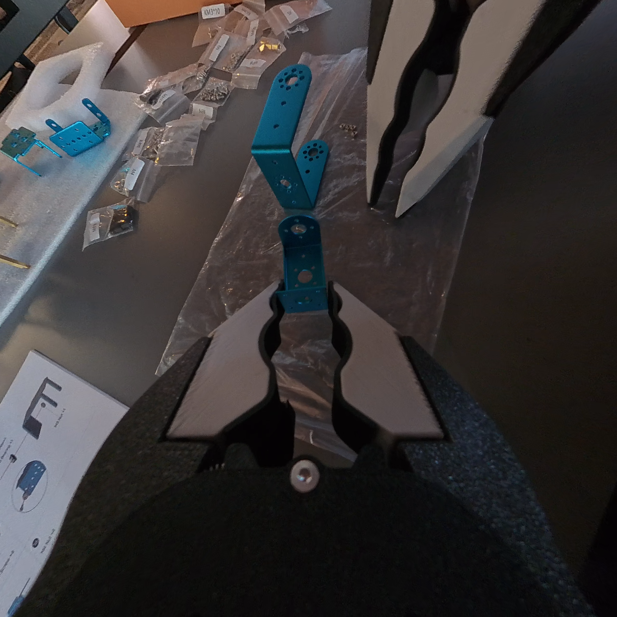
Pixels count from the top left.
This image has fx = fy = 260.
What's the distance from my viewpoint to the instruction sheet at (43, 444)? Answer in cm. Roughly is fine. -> It's about 20 cm away.
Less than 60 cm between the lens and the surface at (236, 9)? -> yes
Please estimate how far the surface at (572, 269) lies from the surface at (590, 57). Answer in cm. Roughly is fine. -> That's roughly 16 cm.
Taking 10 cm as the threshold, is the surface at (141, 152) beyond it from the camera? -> yes
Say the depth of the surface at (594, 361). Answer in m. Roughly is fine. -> Around 0.13 m.
